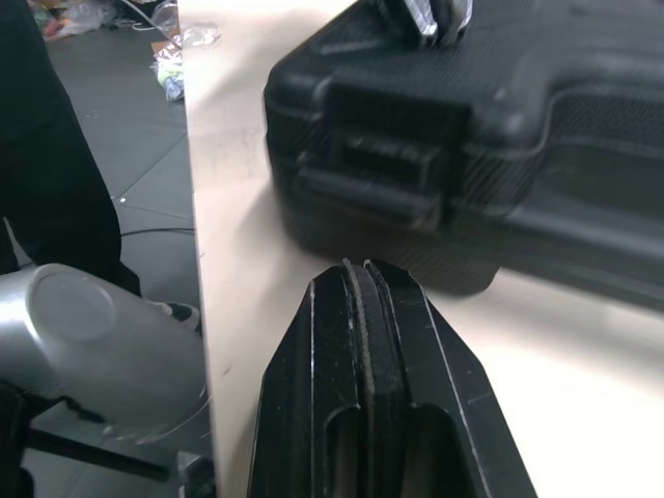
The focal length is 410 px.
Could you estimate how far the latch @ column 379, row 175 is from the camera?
3.9 inches
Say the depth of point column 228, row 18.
13.0 inches
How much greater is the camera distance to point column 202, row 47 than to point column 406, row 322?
8.5 inches
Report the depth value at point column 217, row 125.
7.9 inches
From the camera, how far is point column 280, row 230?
5.6 inches
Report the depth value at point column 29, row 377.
9.4 inches
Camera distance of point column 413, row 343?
2.5 inches
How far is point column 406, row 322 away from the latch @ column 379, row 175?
1.7 inches
